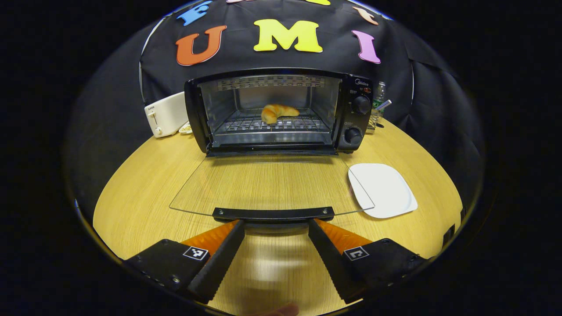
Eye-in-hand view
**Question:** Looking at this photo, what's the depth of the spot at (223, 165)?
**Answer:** 0.266 m

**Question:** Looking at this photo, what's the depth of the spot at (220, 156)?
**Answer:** 0.290 m

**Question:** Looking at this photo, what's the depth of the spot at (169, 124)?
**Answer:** 0.359 m

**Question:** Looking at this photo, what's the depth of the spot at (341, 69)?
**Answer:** 0.526 m

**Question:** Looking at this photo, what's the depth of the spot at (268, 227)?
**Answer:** 0.142 m

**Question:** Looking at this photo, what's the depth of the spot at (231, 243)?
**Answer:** 0.096 m

